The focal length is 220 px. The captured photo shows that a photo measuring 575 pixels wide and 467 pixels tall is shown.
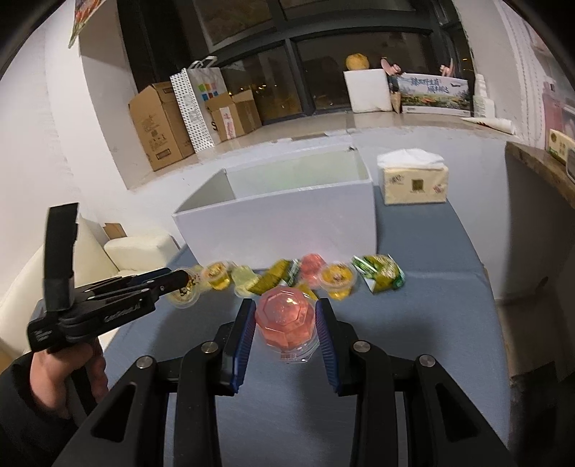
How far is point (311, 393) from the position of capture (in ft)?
0.58

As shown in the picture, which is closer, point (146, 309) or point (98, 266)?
point (146, 309)

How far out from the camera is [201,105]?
745mm

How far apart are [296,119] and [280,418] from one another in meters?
1.04

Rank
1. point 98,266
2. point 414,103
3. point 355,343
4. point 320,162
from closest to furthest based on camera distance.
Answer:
point 355,343, point 320,162, point 414,103, point 98,266

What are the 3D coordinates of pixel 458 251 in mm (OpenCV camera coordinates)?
(259, 5, 252)

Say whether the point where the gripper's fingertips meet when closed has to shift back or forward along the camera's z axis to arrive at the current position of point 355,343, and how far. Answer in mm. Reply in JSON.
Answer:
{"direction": "back", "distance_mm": 55}

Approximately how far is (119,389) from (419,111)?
92.0cm

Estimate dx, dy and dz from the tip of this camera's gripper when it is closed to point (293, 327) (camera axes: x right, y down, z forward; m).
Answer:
(0.004, 0.003, -0.024)

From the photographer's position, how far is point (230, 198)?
1.566ft

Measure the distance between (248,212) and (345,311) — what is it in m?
0.17

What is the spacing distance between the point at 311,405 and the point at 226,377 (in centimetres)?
15.2

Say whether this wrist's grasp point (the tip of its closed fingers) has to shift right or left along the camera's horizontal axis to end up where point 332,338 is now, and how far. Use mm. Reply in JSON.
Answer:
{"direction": "right", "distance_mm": 18}

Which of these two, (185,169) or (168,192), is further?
(168,192)

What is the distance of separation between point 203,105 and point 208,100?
30 millimetres

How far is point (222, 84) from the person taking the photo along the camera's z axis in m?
0.86

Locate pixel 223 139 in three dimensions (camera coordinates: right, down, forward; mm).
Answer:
(-268, -481, 872)

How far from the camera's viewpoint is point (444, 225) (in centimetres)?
30.4

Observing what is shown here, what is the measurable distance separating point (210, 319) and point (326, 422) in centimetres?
20.2

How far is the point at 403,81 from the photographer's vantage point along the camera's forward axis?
1.691ft

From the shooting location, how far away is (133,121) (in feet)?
2.42

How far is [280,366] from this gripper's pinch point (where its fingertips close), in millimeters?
118

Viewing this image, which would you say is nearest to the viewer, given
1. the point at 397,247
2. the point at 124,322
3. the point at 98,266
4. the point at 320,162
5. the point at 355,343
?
the point at 355,343

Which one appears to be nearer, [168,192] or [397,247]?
[397,247]

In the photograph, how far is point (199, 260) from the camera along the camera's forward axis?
0.35 metres

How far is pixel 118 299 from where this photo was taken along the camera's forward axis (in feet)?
0.43

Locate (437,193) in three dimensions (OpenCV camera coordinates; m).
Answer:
(0.292, -0.105, 0.338)
